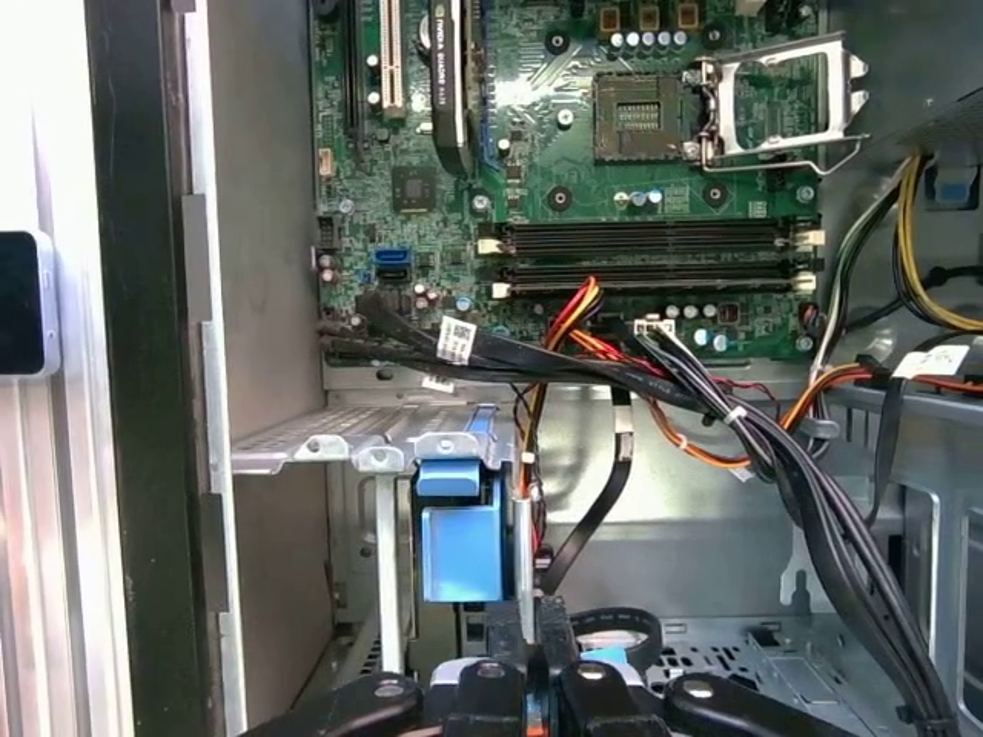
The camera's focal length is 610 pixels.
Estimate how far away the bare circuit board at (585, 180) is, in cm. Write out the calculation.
Real span ≈ 24.1 cm
Endpoints: (318, 180), (816, 180)
Span in pixels = 816 − 318 = 498 px
Distance = focal length × real span / span in pixels = 610 × 24.1 / 498 = 29.5 cm
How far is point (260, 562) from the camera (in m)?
0.230
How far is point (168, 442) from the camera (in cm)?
15.0
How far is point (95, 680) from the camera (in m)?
0.343
